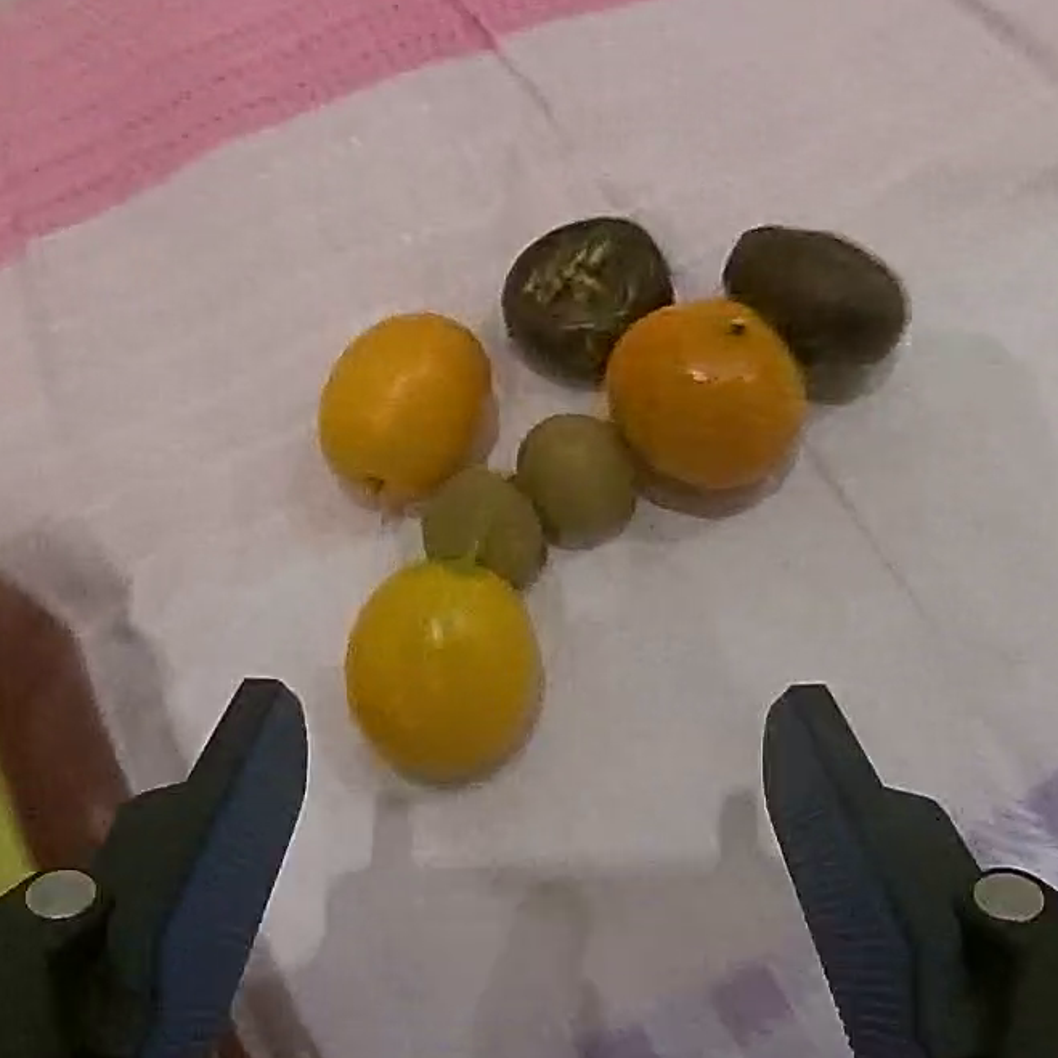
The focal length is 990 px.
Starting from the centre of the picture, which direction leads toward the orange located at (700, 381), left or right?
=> Right
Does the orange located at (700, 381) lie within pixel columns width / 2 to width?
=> Yes
